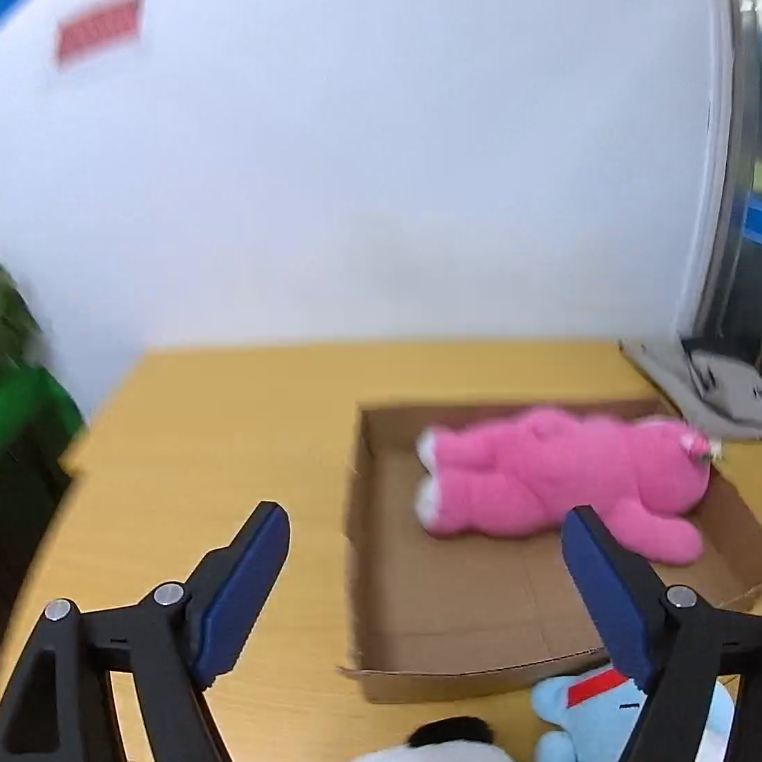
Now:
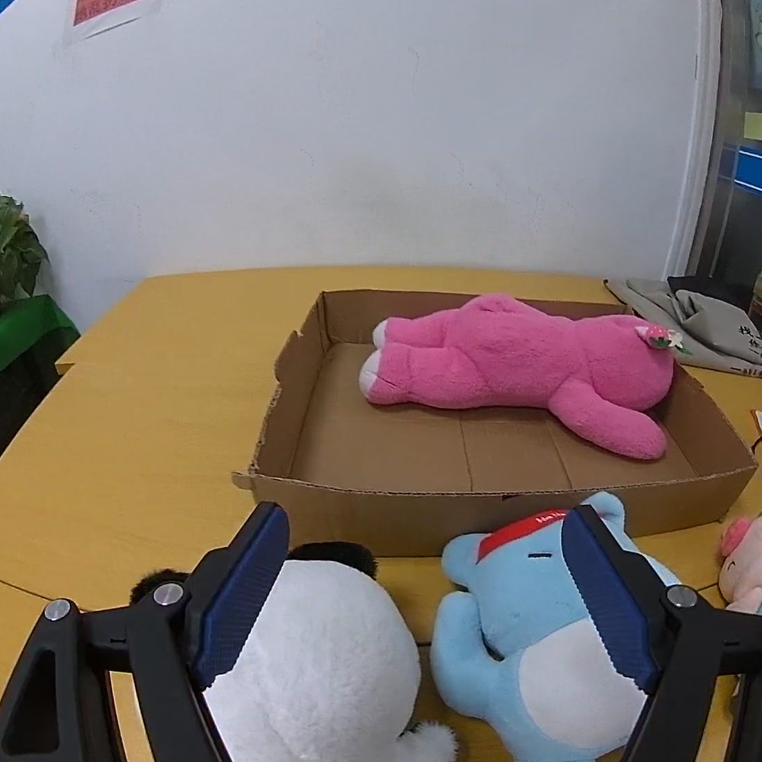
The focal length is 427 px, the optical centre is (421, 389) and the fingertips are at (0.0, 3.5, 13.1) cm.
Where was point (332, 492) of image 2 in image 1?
[439, 677]
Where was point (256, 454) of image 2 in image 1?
[355, 638]
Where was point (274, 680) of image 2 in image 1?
out of view
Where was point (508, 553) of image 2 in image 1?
[599, 703]
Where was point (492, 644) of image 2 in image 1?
out of view
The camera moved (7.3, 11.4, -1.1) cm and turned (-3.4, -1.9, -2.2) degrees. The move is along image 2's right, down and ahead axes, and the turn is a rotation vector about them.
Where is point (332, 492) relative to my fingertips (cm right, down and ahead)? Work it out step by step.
Same point in image 1: (439, 677)
Lens distortion: too large to triangulate
Depth by eye: about 26.4 cm
Right of the camera: about -5.7 cm
Down from the camera: about 6.6 cm
From the fingertips = (right, down, depth) - fingertips = (-5.7, 6.6, 26.4) - (0.0, 3.5, 13.1) = (-5.7, 3.1, 13.3) cm
Is that point where the fingertips would close? no
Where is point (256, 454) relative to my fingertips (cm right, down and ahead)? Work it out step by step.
Same point in image 1: (355, 638)
Lens distortion: too large to triangulate
Depth by eye: about 29.1 cm
Right of the camera: about -11.9 cm
Down from the camera: about 4.8 cm
From the fingertips = (right, down, depth) - fingertips = (-11.9, 4.8, 29.1) - (0.0, 3.5, 13.1) = (-11.9, 1.3, 16.0) cm
Is that point where the fingertips would close? no
